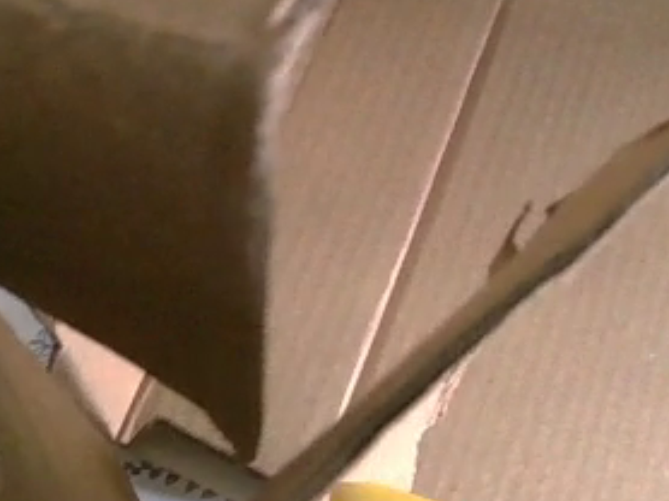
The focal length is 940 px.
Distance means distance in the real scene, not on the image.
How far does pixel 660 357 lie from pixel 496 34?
8.2 centimetres

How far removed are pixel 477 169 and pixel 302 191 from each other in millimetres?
42

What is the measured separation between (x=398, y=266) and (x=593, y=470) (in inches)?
2.28

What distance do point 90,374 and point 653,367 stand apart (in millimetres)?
123

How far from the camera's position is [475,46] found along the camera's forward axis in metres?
0.226

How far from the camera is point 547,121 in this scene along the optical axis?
227 mm

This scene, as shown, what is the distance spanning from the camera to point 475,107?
0.727 ft

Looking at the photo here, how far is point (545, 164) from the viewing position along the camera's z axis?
0.734 feet

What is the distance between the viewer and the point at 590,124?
0.231 metres

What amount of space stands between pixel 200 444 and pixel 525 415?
70mm

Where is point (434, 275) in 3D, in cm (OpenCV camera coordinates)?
(2.1, 0.5, 20.7)

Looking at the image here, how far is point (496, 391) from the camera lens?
0.671ft

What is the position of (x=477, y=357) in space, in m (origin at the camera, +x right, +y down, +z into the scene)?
(0.029, 0.022, 0.205)

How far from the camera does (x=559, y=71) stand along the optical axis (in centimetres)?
23.2

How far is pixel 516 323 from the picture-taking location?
0.689 feet

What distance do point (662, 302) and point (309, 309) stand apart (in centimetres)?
8.3

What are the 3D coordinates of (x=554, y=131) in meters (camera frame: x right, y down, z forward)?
(0.050, -0.028, 0.227)

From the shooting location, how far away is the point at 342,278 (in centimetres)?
20.0
